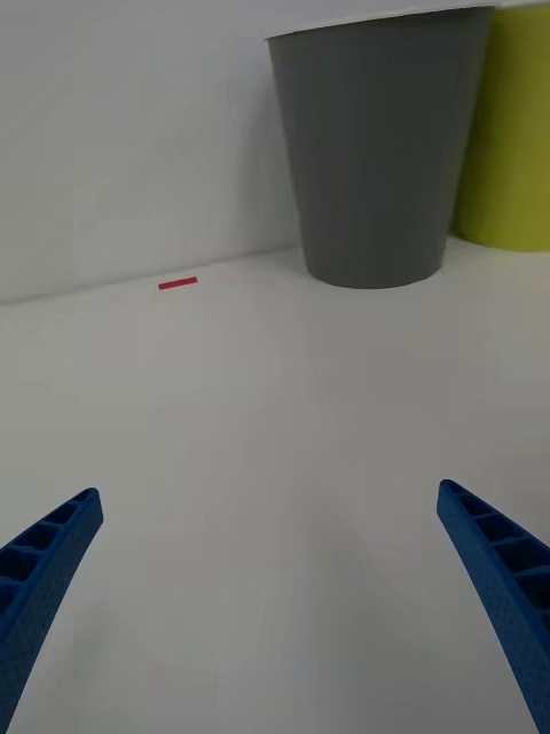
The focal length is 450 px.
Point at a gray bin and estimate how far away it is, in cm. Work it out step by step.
Location: (377, 145)
Opposite edges: (380, 13), (401, 285)
Size in pixels = √((401 - 380)² + (285 - 13)²) = 273 px
Physical size ≈ 22.8 cm
Depth = focal length × physical size / size in pixels = 450 × 22.8 / 273 = 37.6 cm
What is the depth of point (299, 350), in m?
0.381
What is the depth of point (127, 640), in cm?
19.4
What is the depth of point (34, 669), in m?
0.188
